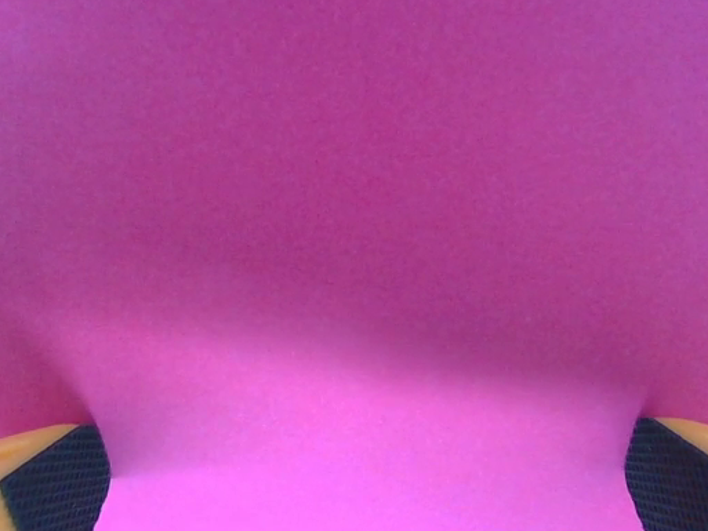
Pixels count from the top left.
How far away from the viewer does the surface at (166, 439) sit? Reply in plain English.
Somewhere near 9.2 cm.

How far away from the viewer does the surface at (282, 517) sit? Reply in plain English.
Somewhere near 10.0 cm.

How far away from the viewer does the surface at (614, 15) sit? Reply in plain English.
Somewhere near 6.2 cm.

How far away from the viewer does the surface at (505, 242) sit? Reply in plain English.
Somewhere near 7.5 cm.

